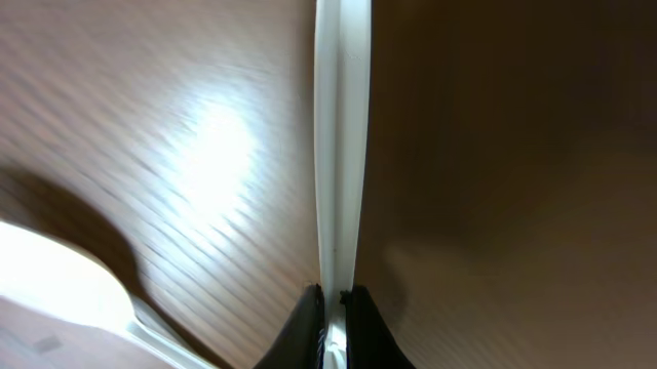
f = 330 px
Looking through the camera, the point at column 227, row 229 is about 11.8 centimeters away.
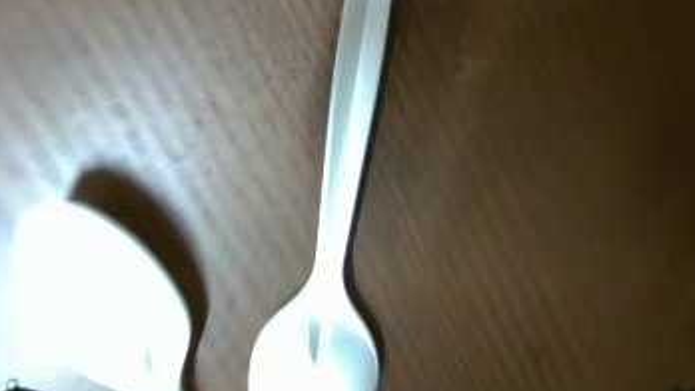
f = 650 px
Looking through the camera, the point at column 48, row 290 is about 17.8 centimeters away.
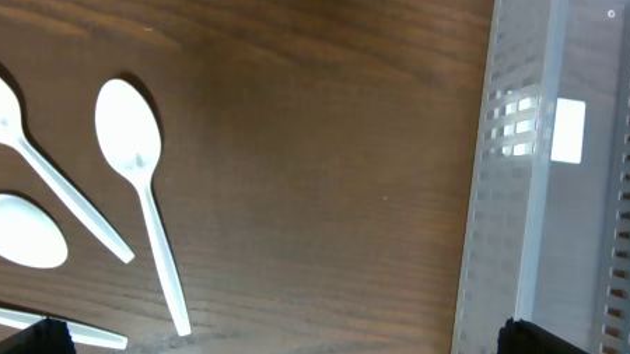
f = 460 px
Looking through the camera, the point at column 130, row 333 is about 28.4 centimeters away.
